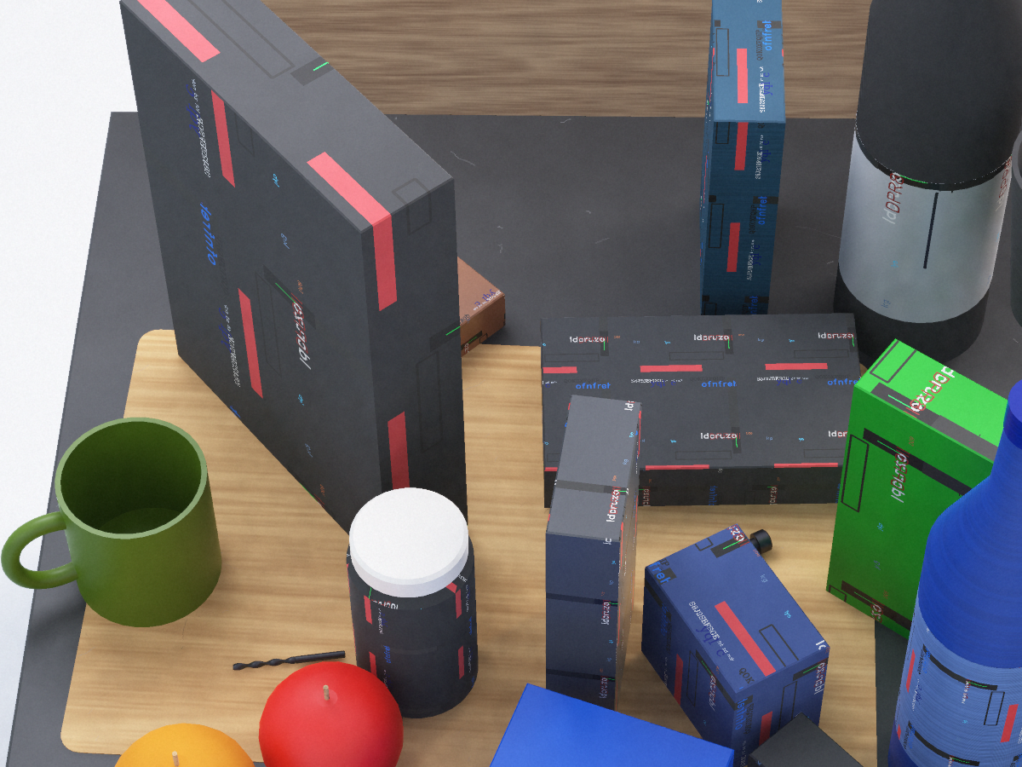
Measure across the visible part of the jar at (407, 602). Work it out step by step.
Real size ≈ 6.3 cm
Endpoints: (350, 605), (476, 600)
Size in pixels = sqrt((476 - 350)^2 + (605 - 600)^2) = 126 px
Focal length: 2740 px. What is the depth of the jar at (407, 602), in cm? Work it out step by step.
Distance = focal length * real size / size in pixels = 2740 * 6.3 / 126 = 137.0 cm
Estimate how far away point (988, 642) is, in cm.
125.9
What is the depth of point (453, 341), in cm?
138.2
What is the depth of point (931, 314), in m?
1.54
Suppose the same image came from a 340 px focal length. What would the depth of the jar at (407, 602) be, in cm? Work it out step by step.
Distance = focal length * real size / size in pixels = 340 * 6.3 / 126 = 17.0 cm
